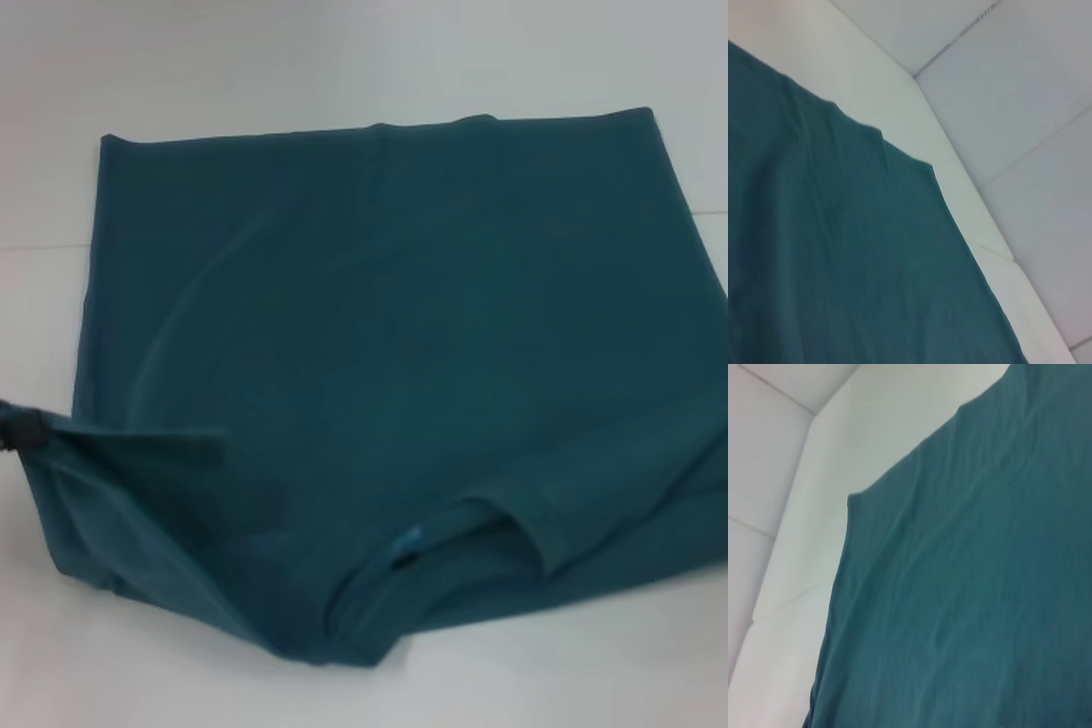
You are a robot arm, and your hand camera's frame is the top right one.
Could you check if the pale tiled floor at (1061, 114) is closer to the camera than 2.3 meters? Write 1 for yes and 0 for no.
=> 1
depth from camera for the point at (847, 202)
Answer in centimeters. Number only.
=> 50.0
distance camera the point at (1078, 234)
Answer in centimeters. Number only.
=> 93.4
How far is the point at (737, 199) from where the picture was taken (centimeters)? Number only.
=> 35.0
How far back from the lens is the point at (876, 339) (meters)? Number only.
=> 0.391
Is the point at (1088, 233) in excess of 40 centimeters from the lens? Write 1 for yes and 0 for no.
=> 1
